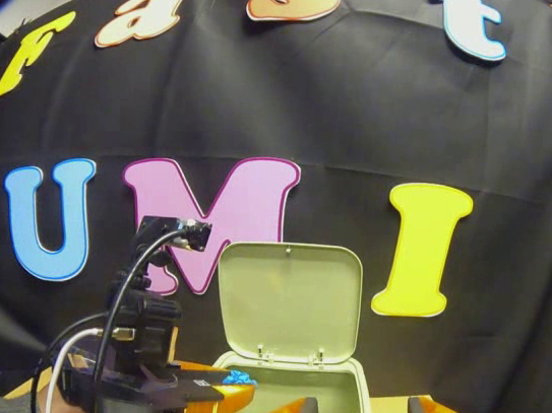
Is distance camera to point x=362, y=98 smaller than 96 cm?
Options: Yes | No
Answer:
Yes
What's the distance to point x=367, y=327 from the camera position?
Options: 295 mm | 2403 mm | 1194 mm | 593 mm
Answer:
593 mm
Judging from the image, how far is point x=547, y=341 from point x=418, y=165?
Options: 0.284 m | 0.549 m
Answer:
0.549 m
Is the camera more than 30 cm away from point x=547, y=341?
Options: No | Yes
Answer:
Yes
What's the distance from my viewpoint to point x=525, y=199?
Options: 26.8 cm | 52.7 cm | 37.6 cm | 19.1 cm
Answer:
52.7 cm
